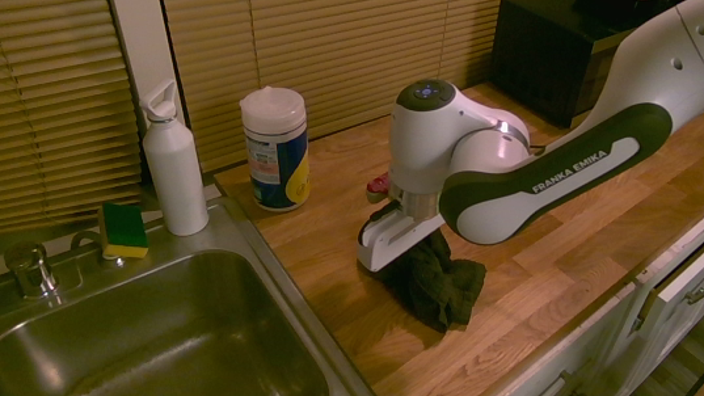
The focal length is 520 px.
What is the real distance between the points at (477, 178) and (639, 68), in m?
0.194
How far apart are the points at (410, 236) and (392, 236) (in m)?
0.039
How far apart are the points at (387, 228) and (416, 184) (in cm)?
7.5
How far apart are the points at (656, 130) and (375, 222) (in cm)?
36.0
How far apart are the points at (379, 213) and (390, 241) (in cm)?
5.3
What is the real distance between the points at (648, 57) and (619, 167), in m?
0.111
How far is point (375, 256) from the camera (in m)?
0.701
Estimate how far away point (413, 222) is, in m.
0.729
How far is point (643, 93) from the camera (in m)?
0.498
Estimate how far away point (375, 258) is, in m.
0.704
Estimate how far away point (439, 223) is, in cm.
78.0
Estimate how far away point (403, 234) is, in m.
0.725
